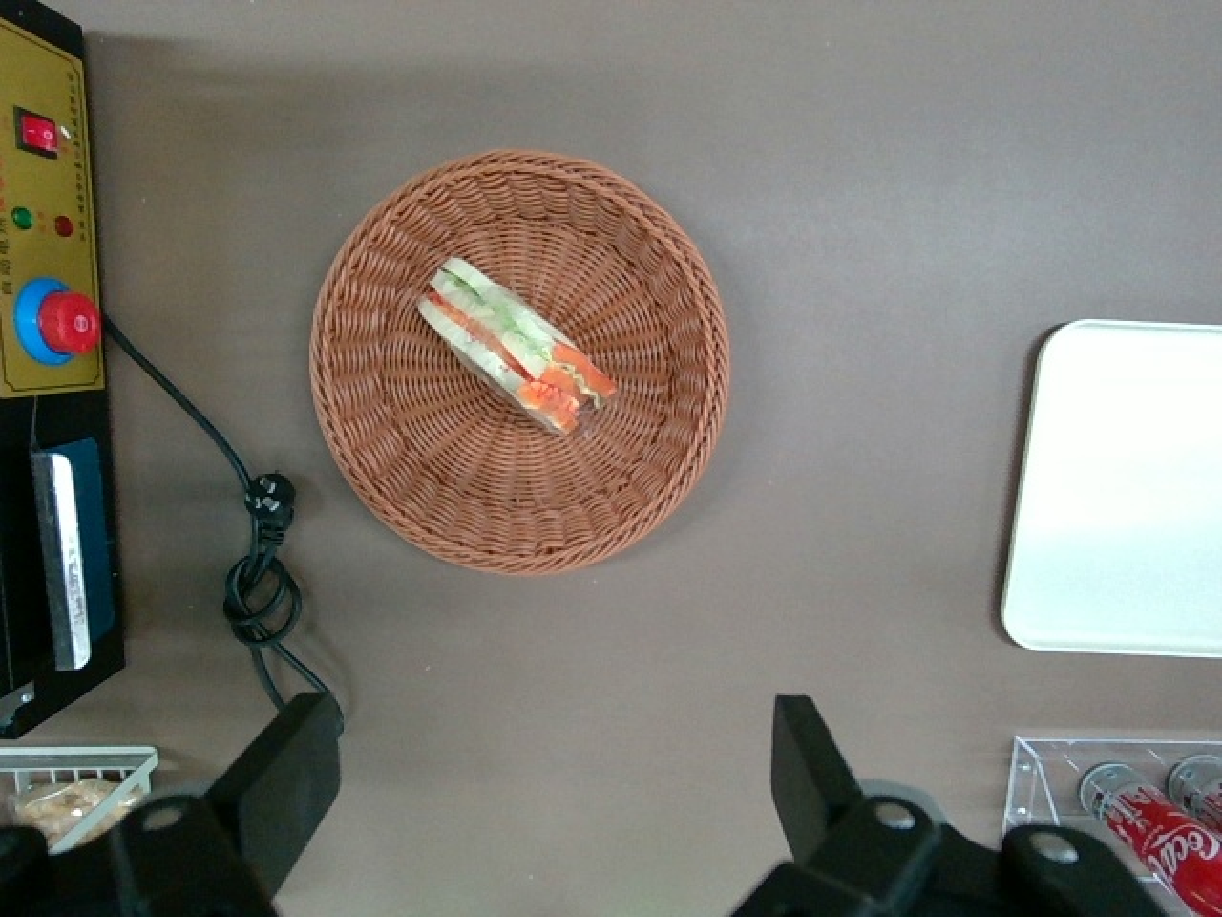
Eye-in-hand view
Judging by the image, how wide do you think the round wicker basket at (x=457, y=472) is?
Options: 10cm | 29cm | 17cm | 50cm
29cm
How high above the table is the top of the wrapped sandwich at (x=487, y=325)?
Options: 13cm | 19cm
13cm
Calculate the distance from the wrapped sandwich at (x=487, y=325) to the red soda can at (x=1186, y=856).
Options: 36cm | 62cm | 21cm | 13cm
62cm
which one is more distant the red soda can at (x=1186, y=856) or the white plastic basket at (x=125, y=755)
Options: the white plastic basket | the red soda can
the white plastic basket
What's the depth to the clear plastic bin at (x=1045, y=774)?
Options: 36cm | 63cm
63cm
